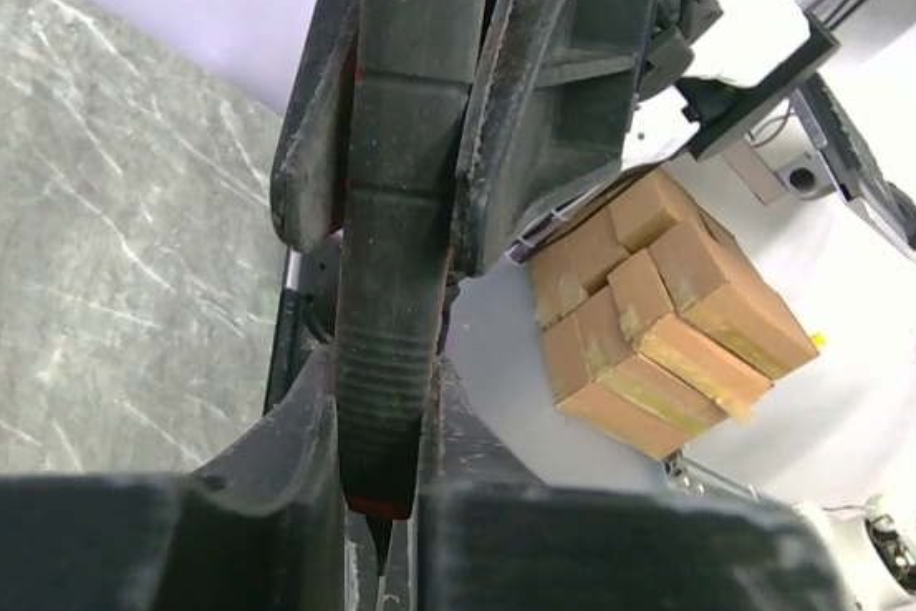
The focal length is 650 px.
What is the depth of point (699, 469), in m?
0.781
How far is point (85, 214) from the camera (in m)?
0.431
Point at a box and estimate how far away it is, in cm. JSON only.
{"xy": [714, 288], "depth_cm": 56.8}
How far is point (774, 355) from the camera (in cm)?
62.1
